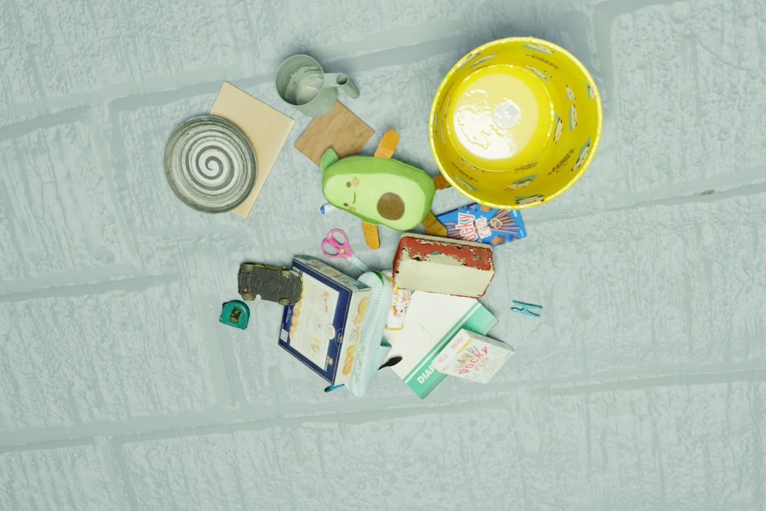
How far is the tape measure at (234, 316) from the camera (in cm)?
126.7
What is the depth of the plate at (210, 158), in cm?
119.2
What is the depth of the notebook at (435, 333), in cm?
120.3
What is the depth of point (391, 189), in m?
1.072
